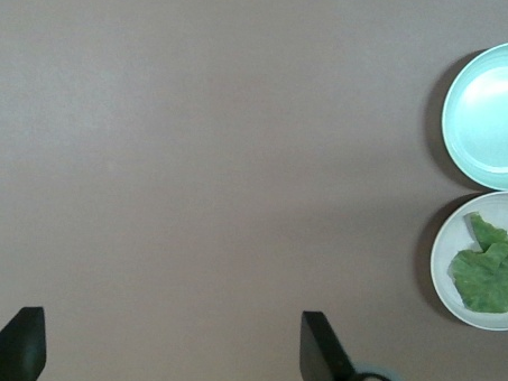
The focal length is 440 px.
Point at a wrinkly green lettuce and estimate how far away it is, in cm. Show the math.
Pixel: (492, 278)
Endpoints: (477, 311), (506, 233)
Size in pixels = √((506 - 477)² + (311 - 233)²) = 83 px
Real size ≈ 11.6 cm
Distance = focal length · real size / size in pixels = 440 · 11.6 / 83 = 61.5 cm
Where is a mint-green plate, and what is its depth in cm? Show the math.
Pixel: (500, 104)
Endpoints: (499, 46), (499, 188)
Size in pixels = 188 - 46 = 142 px
Real size ≈ 19.0 cm
Distance = focal length · real size / size in pixels = 440 · 19.0 / 142 = 58.9 cm
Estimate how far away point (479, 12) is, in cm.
58.2
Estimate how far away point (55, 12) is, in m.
0.594
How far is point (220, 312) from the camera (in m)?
0.633
